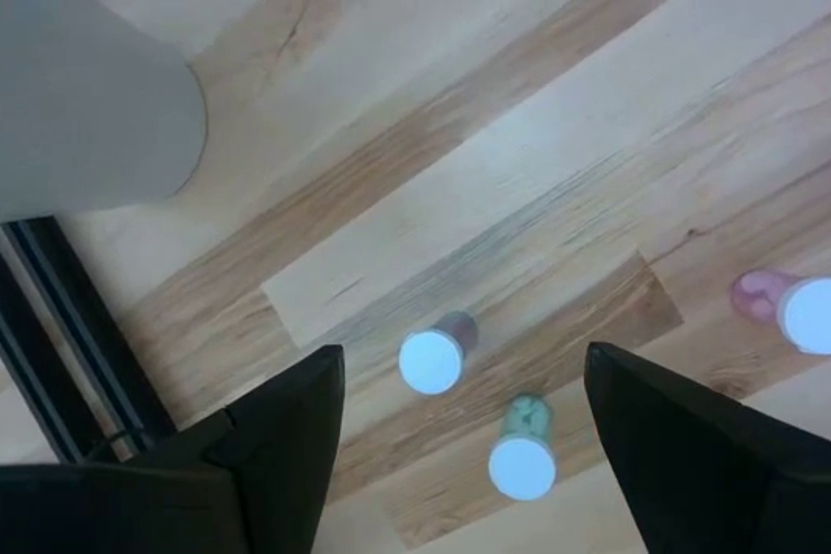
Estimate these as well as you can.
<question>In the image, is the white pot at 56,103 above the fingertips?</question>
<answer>yes</answer>
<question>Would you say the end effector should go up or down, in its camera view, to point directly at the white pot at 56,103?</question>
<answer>up</answer>
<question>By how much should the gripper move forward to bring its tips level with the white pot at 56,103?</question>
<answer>approximately 4.2 inches</answer>
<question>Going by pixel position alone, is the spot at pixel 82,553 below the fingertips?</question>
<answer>yes</answer>
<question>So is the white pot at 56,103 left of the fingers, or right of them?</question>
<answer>left</answer>
